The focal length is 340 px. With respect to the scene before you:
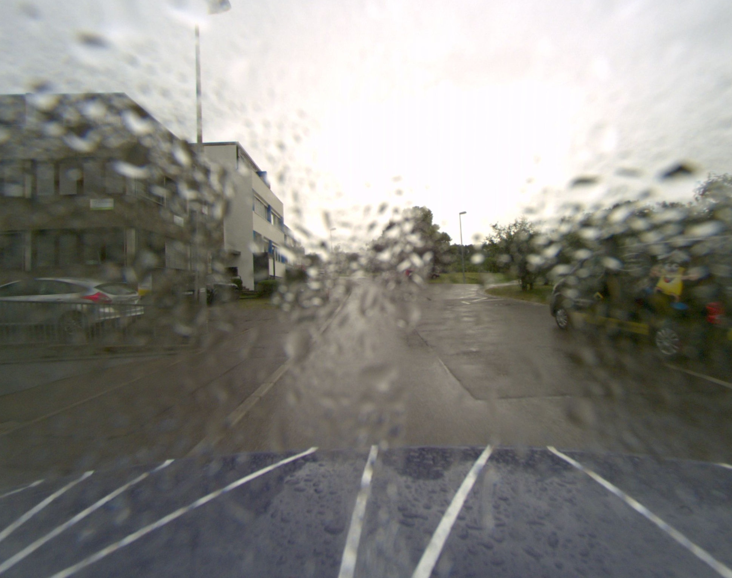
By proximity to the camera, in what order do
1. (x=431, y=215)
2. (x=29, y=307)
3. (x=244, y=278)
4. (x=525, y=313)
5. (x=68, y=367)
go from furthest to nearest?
(x=431, y=215) → (x=244, y=278) → (x=525, y=313) → (x=29, y=307) → (x=68, y=367)

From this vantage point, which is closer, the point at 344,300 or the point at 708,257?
the point at 708,257

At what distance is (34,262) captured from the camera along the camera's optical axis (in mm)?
15651

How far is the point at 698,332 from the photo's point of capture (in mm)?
4517

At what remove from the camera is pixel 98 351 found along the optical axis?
7.85 m

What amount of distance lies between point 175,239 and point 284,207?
18.3 m

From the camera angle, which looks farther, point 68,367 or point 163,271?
point 163,271

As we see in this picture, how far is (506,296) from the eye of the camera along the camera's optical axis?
55.2 ft

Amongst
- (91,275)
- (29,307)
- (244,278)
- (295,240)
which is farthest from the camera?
(295,240)

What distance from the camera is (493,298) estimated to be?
1673cm

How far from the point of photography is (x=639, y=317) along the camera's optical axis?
5.72 meters

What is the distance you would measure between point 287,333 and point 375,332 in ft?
8.12

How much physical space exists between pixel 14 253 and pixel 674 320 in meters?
27.9

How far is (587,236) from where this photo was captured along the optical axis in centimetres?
1045

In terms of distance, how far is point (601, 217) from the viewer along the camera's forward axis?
37.2ft

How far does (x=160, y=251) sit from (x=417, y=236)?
31637 millimetres

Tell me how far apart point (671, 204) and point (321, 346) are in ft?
36.2

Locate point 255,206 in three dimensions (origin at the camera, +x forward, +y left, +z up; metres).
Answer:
(26.32, 8.44, 6.40)

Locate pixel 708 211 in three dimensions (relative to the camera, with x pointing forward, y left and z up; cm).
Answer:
(809, -841, 192)

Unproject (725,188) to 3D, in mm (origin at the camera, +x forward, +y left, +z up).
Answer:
(7756, -8518, 2378)

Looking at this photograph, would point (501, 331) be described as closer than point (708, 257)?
No

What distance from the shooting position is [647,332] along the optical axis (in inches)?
214

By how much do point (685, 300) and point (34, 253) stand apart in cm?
2220
